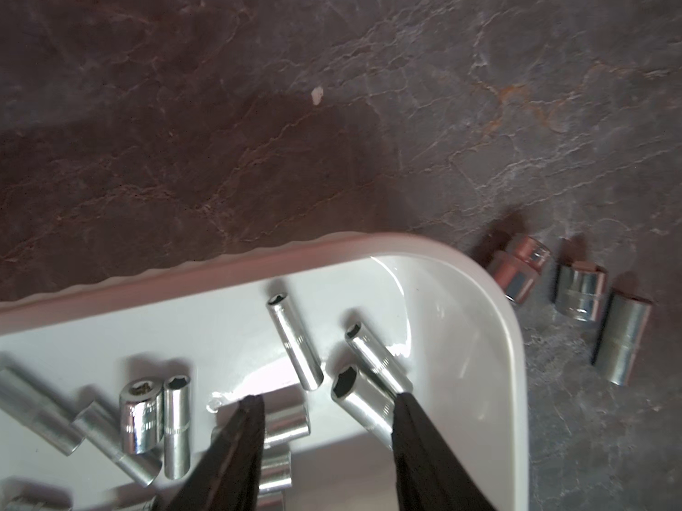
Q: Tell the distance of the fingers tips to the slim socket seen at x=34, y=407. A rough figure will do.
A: approx. 6 in
